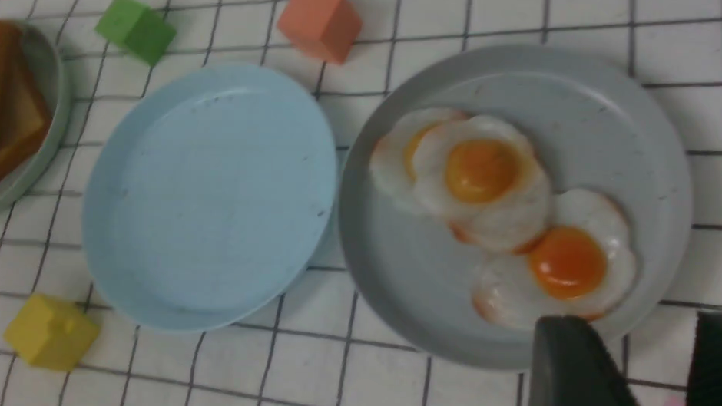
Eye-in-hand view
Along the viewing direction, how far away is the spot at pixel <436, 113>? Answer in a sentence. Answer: The estimated depth of the spot at pixel <436, 113> from the camera is 412 mm.
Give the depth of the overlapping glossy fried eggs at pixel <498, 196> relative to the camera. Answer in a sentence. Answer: Along the camera's viewing axis, the overlapping glossy fried eggs at pixel <498, 196> is 372 mm out.
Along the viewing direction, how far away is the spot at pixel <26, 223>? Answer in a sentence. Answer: The estimated depth of the spot at pixel <26, 223> from the camera is 516 mm.
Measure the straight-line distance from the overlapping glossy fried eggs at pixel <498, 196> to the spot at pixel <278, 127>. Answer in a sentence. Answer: The estimated distance from the spot at pixel <278, 127> to the overlapping glossy fried eggs at pixel <498, 196> is 161 mm.
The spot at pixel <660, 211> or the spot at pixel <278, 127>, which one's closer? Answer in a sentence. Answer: The nearer to the camera, of the spot at pixel <278, 127> and the spot at pixel <660, 211>, is the spot at pixel <660, 211>.
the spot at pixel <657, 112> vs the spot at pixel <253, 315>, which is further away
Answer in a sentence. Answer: Ranking the spot at pixel <657, 112> and the spot at pixel <253, 315> by depth, the farther comes out as the spot at pixel <253, 315>.
